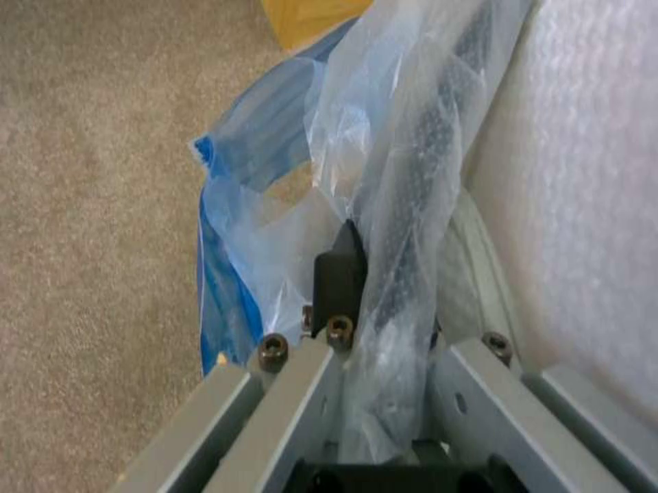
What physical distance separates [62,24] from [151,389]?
1.358 ft

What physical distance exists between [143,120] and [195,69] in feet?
0.335

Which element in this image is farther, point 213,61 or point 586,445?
point 213,61

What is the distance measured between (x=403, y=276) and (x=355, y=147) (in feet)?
0.222

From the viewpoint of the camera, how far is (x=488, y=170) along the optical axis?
12.3cm

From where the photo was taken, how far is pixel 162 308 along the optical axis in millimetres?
410

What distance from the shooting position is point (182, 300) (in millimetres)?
419

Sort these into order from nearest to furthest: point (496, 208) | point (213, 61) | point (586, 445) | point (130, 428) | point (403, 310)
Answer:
1. point (586, 445)
2. point (403, 310)
3. point (496, 208)
4. point (130, 428)
5. point (213, 61)

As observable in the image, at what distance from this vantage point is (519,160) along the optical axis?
0.358 ft

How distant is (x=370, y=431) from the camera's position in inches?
3.60

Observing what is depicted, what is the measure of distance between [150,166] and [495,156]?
45.6 cm

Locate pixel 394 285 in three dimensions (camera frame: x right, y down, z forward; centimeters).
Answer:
(1.9, 0.8, 9.8)

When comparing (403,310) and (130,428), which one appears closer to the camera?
(403,310)

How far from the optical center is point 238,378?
8.3 cm

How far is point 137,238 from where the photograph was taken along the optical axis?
0.424 m

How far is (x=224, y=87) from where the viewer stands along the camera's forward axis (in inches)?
20.38

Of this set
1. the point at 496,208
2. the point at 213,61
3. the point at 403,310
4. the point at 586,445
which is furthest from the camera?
the point at 213,61

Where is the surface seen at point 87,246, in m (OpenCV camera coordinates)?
(-0.296, -0.003, 0.405)

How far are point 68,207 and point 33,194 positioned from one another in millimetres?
40

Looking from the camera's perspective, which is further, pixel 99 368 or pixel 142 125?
pixel 142 125

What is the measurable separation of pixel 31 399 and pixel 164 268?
0.542 ft

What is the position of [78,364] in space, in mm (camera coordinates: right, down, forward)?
(-282, 98, 370)

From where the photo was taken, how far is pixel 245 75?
1.745 ft
